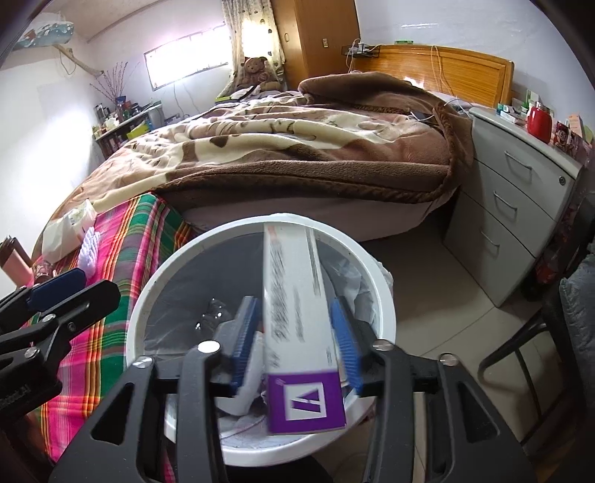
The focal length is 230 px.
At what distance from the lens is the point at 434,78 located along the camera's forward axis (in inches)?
30.35

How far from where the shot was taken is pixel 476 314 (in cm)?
57.8

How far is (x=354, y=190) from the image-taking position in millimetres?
462

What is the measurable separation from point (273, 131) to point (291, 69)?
1.770m

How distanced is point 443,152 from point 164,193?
0.707 m

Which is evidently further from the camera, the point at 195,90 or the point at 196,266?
the point at 195,90

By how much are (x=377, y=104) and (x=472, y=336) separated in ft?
2.995

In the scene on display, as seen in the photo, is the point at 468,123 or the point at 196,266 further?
the point at 468,123

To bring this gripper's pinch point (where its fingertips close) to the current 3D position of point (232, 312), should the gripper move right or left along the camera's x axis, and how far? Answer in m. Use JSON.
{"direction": "left", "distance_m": 0.068}

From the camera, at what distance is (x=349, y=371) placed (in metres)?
0.072

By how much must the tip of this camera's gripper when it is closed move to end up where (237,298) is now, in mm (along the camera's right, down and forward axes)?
(-66, 26, 138)

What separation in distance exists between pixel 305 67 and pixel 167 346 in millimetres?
1992

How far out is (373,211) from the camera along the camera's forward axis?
509 millimetres

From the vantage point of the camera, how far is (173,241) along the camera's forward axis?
38.8 centimetres

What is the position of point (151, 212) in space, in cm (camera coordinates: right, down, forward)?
(-25.2, -6.1, 35.3)

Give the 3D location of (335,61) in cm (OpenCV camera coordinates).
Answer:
(36.1, -150.7, 139.1)

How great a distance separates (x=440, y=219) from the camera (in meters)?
0.923

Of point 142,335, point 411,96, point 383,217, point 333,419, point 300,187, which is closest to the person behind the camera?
point 333,419

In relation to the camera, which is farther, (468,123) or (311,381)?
(468,123)

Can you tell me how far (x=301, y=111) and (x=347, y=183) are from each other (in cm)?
45.7

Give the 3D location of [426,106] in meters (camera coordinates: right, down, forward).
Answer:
(0.479, -0.497, 0.596)

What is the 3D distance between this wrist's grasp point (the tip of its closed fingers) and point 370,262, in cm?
8.9

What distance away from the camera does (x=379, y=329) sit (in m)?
0.144

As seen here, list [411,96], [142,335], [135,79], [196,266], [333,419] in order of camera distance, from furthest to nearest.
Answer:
1. [135,79]
2. [411,96]
3. [196,266]
4. [142,335]
5. [333,419]

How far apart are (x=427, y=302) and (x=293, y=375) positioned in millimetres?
745

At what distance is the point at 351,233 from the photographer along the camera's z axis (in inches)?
22.10

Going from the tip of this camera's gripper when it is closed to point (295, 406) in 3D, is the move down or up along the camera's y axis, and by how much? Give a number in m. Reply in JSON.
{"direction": "down", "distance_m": 0.028}
